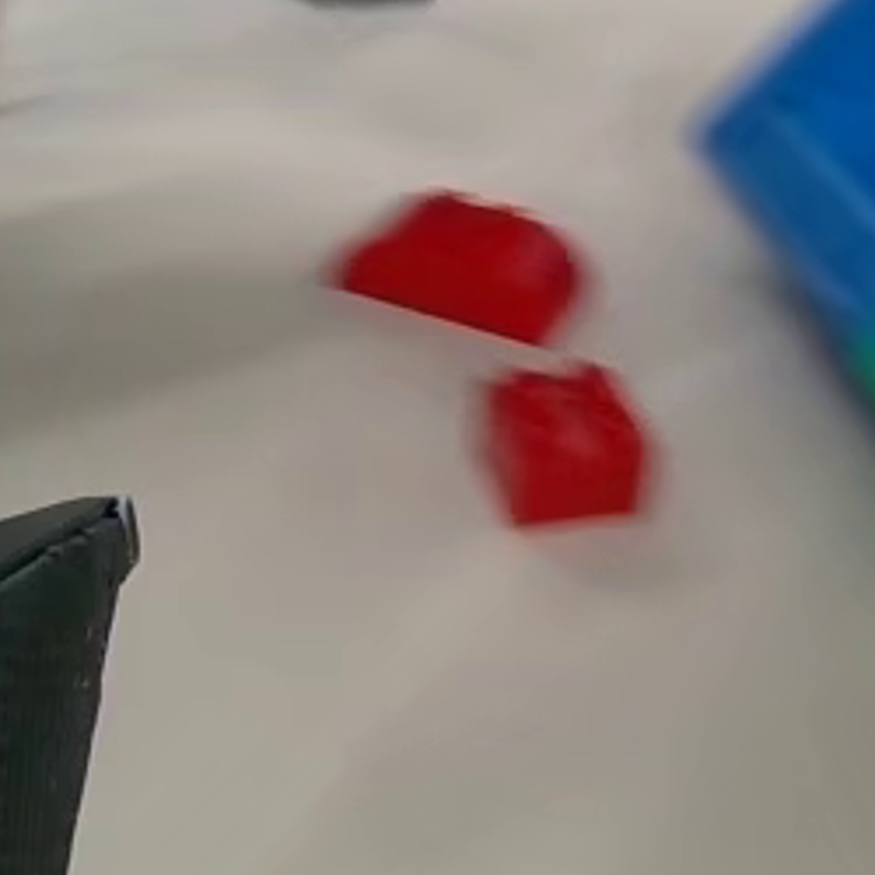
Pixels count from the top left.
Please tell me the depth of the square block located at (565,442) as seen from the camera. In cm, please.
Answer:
28.7 centimeters
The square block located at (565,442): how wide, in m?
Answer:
0.036 meters
